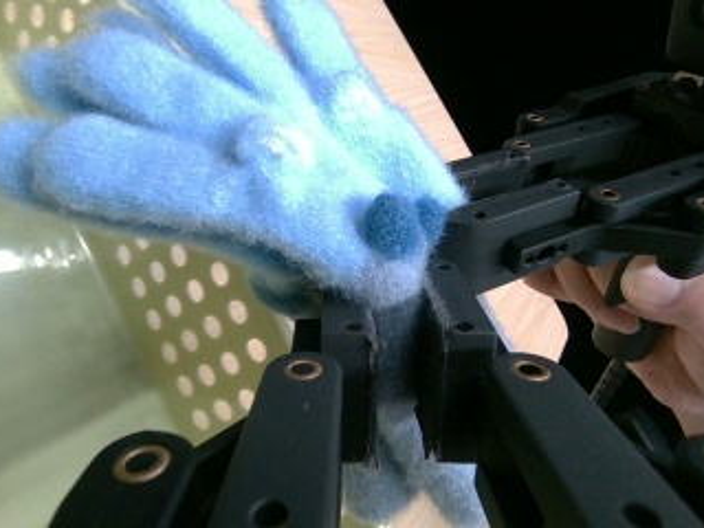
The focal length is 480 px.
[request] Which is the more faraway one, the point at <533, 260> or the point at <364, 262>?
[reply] point at <533, 260>
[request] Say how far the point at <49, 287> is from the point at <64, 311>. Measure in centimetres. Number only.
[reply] 1.2
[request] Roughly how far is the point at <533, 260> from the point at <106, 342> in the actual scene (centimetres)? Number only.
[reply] 17.1
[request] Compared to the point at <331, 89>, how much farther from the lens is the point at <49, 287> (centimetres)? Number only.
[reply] 10.2
